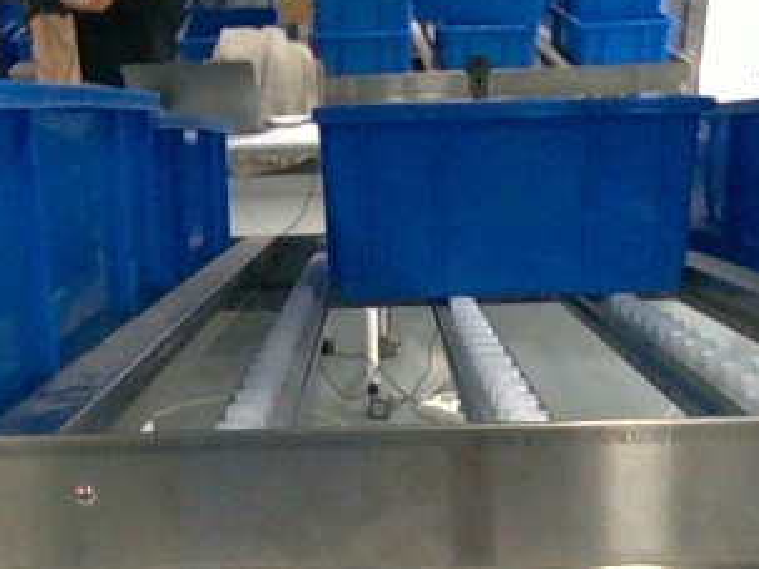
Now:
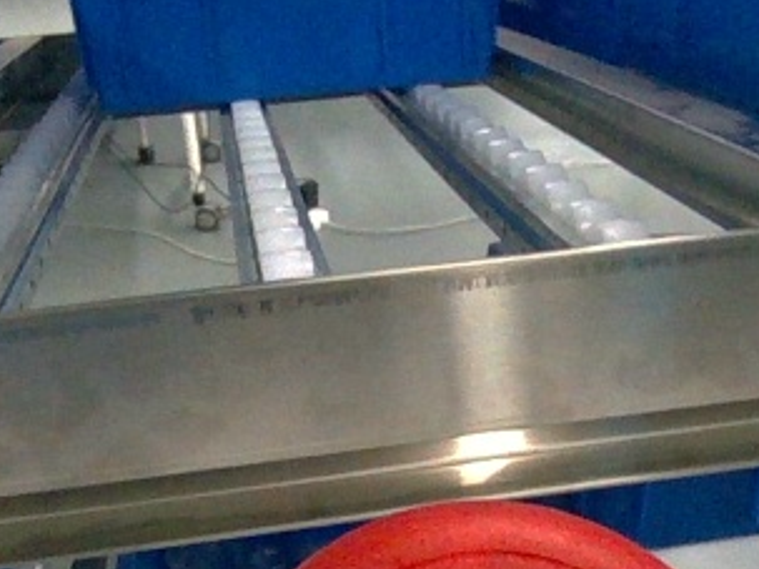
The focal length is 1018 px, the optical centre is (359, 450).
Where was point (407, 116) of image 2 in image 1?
[602, 319]
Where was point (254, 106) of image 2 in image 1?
[471, 302]
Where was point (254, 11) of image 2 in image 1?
[479, 225]
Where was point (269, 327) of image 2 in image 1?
[526, 456]
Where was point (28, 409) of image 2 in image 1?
[333, 505]
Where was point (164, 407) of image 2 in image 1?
[437, 514]
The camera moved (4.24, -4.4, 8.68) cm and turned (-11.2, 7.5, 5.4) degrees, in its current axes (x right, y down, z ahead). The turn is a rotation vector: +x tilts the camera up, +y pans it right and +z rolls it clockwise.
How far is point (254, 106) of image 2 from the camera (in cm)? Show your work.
In image 1: (471, 302)
Lens distortion: small
Without the rotation = (471, 302) rotated by (11.2, -7.5, -5.4) degrees = (315, 87)
Disparity in x = 315 - 254 = 61 px
Pixels from centre = 315 - 359 = -44 px
Depth = (focal length * move right - pixels from centre * move ahead) / disparity = (1018 * 4.24 - (-44) * 8.68) / 61 = (4316.32 - (-381.92)) / 61 = 4698.24 / 61 = 77.0 cm
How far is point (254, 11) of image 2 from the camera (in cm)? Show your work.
In image 1: (479, 225)
Lens distortion: small
Without the rotation = (479, 225) rotated by (11.2, -7.5, -5.4) degrees = (316, 1)
Disparity in x = 316 - 254 = 62 px
Pixels from centre = 316 - 359 = -43 px
Depth = (focal length * move right - pixels from centre * move ahead) / disparity = (1018 * 4.24 - (-43) * 8.68) / 62 = (4316.32 - (-373.24)) / 62 = 4689.56 / 62 = 75.6 cm
